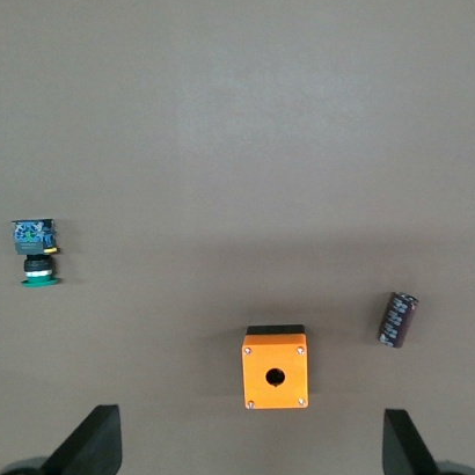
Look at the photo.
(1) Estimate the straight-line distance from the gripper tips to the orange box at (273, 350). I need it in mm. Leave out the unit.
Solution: 338
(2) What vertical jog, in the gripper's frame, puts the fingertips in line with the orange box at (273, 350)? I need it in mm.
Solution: down by 83
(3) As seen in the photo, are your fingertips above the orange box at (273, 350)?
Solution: no
